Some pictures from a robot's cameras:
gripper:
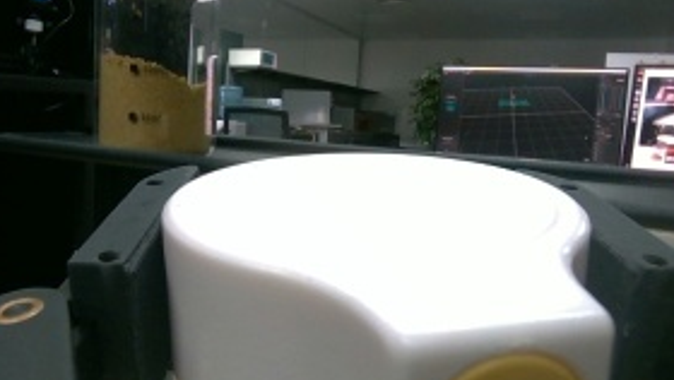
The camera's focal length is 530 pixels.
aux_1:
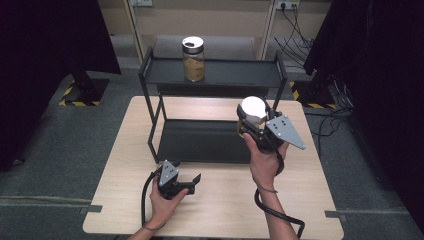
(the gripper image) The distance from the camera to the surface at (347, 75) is 5.2 m.
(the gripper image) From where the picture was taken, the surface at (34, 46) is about 1.2 m away.
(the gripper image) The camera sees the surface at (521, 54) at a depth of 4.9 m.
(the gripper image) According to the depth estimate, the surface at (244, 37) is 5.1 m from the camera.
